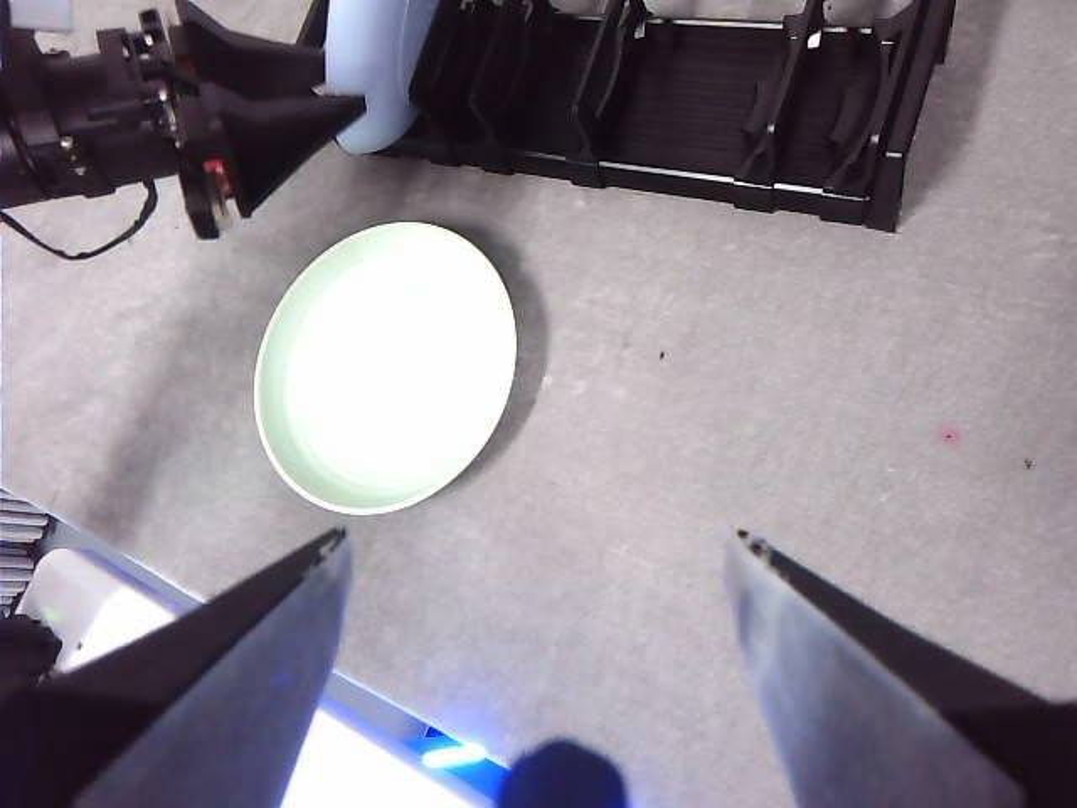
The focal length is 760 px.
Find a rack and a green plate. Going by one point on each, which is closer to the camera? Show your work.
Rack: at (791, 113), depth ≈ 44.8 cm
Green plate: at (387, 357), depth ≈ 53.0 cm
Comparison: 44.8 < 53.0
Closer: rack
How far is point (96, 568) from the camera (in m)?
0.583
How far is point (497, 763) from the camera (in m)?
0.438
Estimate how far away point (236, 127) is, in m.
0.379
